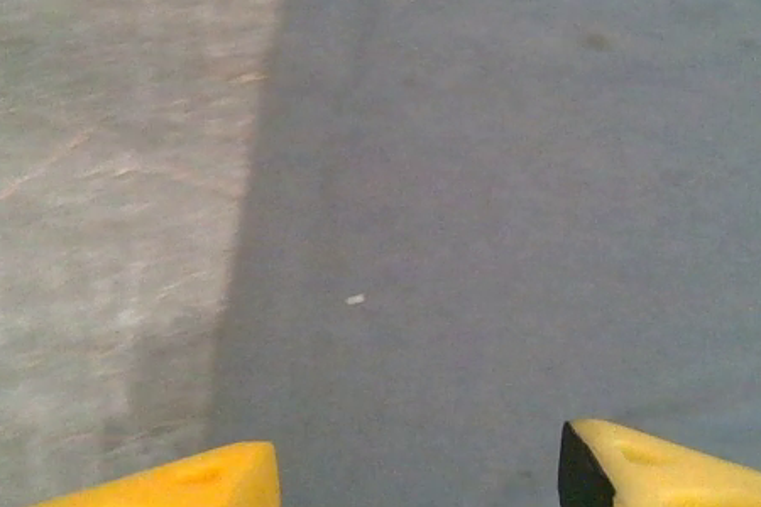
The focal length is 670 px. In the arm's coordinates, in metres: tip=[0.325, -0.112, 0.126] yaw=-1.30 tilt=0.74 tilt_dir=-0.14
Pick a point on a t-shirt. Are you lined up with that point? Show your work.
T-shirt: at (604, 142)
Where the gripper would land if lowered straight down: (291, 403)
Error right in the picture: about 0.114 m
Error up in the picture: about 0.092 m
Picture right, in the arm's axes = (cos(yaw), sin(yaw)) = (cos(-1.30), sin(-1.30)) = (0.267, -0.964)
Picture up, in the arm's axes = (-sin(yaw), cos(yaw)) = (0.964, 0.267)
Move = error right * picture right + error up * picture up = 0.114 * (0.267, -0.964) + 0.092 * (0.964, 0.267) = (0.119, -0.085) m
Target = tip + move = (0.325, -0.112) + (0.119, -0.085) = (0.444, -0.197) m
Length of the move = sqrt(0.119^2 + (-0.085)^2) = 0.146 m
Lined up (within 0.02 m)? 0.146 >= 0.02, so no
